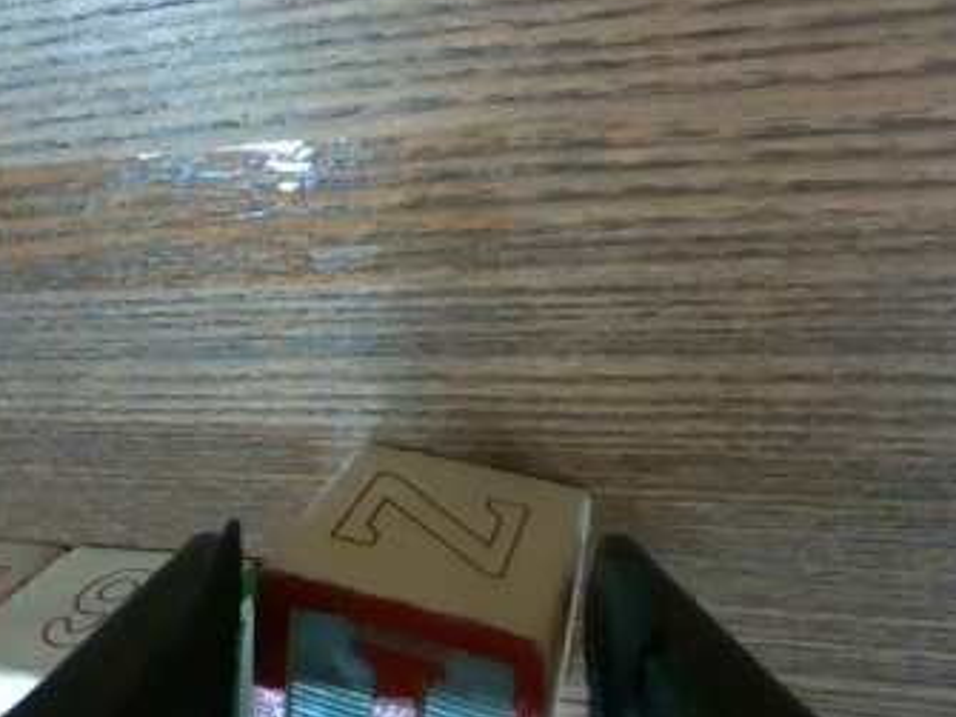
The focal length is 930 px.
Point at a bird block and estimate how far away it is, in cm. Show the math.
Location: (418, 587)
Endpoints: (261, 598), (571, 614)
Size in the image = √((571 − 261)² + (614 − 598)²) = 310 px
True size ≈ 3.0 cm
Depth = focal length × true size ÷ size in the image = 930 × 3.0 ÷ 310 = 9.0 cm
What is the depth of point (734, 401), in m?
0.103
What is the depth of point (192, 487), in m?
0.128
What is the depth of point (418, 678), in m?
0.084
